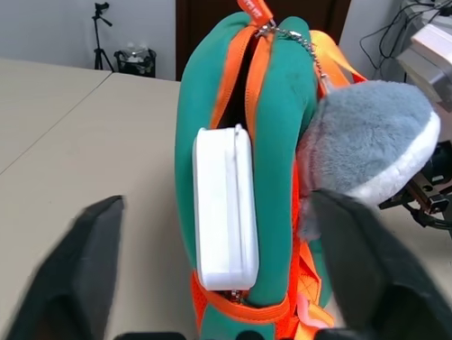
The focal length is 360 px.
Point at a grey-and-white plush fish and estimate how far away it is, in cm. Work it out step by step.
Location: (366, 140)
Edge pixels: (300, 174), (432, 106)
Span in the image = √((432 - 300)² + (174 - 106)²) = 148 px
Physical span ≈ 7.9 cm
Distance from the camera = focal length · physical span / span in the image = 360 · 7.9 / 148 = 19.2 cm
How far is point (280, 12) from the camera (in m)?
2.043
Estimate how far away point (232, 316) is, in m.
0.228
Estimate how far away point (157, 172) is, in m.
0.505
